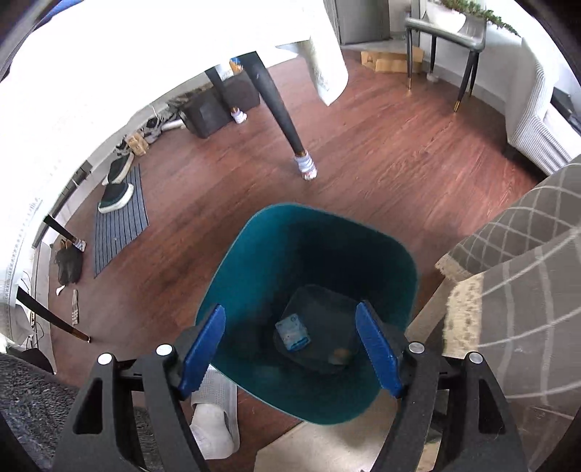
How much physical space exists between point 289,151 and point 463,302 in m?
0.732

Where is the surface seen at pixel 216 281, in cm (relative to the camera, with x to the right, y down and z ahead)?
(-8.9, 4.4, 26.1)

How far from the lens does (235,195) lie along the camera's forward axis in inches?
27.44

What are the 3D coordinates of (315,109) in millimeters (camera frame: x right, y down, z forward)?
(113, -601, 858)

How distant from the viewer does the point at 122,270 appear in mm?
666

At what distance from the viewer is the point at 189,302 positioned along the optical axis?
559mm

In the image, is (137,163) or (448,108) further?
(137,163)

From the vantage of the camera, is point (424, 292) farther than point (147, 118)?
No

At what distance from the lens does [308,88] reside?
0.977m

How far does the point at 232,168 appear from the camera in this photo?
766 mm

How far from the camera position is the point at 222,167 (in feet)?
2.565

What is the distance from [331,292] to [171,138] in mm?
1155

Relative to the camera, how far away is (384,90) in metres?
0.875

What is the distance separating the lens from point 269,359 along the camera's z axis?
1.317 feet

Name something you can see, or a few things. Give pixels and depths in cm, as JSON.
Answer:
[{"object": "brownish scrap", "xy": [341, 358], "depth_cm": 42.4}, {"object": "dark leg", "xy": [280, 113], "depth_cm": 46.8}, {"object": "small blue-and-white carton", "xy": [292, 331], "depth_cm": 45.7}, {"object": "teal trash bin", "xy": [254, 261], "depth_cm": 33.1}]

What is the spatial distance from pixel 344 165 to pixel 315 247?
0.434 meters

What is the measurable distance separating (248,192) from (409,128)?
682 millimetres

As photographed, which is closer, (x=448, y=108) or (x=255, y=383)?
(x=255, y=383)
